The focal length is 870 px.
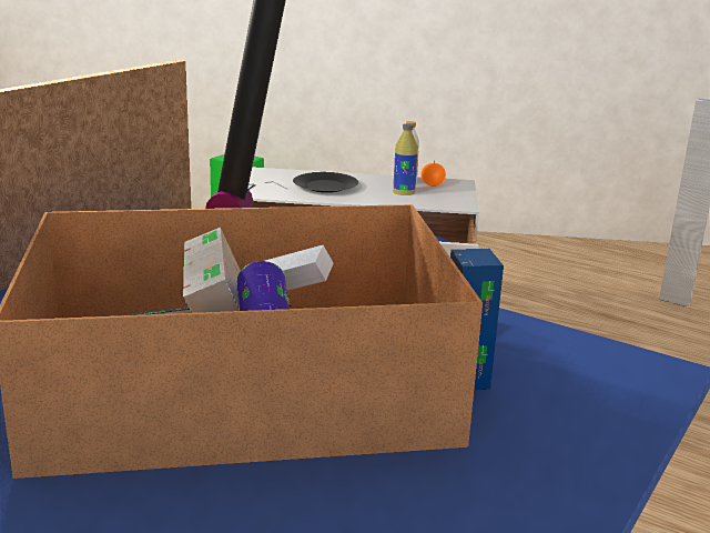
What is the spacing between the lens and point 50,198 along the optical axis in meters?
1.68

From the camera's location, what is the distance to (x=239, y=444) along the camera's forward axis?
1143 mm

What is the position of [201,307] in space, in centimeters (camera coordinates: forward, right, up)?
(111.6, -19.7, -5.2)

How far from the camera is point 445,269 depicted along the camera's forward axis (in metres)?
1.28

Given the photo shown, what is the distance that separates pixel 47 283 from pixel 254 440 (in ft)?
1.50

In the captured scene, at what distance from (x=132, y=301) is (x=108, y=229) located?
13.3cm

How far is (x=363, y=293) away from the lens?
5.021 feet

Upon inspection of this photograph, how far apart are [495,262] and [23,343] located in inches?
25.85

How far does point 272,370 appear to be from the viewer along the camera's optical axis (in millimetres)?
1109

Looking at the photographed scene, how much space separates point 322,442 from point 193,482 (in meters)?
0.17

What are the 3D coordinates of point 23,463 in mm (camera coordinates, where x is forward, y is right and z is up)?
(1100, -418, -249)

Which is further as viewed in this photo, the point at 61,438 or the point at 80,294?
the point at 80,294

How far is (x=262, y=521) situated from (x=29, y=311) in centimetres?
45.5

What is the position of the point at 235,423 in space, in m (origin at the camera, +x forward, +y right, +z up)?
(1.130, -0.155, -0.204)

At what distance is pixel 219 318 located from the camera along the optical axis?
1.07m

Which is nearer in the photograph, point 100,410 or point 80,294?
point 100,410

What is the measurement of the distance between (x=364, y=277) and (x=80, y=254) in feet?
1.56

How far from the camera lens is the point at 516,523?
3.474 feet

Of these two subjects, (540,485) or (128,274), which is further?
(128,274)

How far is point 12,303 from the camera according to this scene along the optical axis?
1115mm

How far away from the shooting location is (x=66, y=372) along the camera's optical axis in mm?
1062
